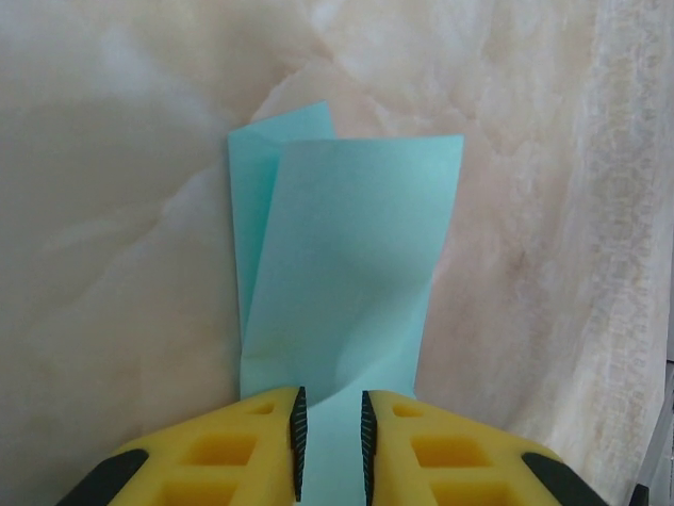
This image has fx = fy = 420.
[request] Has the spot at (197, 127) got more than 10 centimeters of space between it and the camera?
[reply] No
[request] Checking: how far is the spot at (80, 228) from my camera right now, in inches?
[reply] 2.5 inches
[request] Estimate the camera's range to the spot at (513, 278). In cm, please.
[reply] 17.8 centimeters
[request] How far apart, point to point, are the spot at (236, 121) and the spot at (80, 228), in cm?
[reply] 3.4 centimeters
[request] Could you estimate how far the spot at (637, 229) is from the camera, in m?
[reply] 0.336 meters
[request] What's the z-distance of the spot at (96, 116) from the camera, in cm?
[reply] 6.4 centimeters
